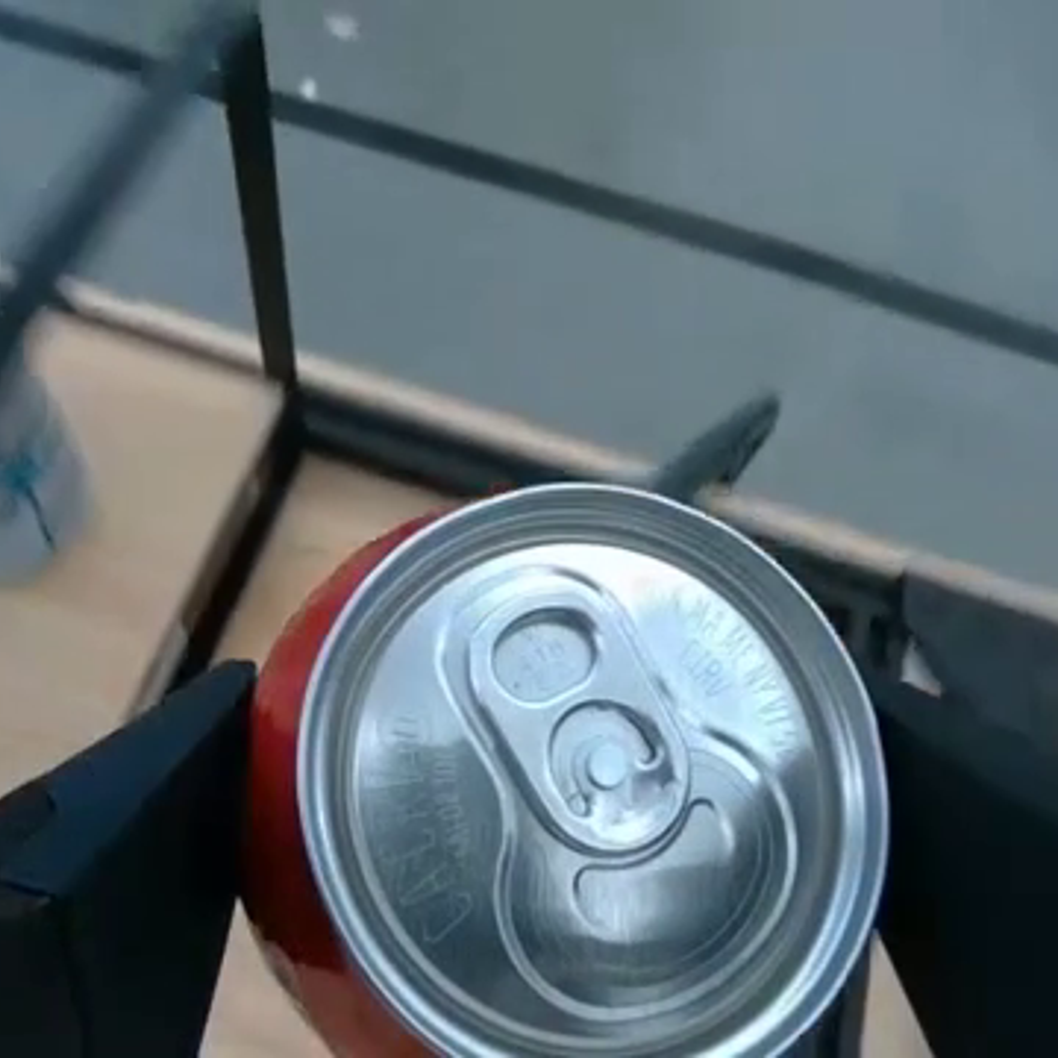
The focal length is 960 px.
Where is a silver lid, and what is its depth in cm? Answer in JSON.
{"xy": [598, 794], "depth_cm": 8.4}
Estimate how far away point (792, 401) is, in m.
1.447
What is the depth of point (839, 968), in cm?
8.0
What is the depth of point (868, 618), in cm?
32.4
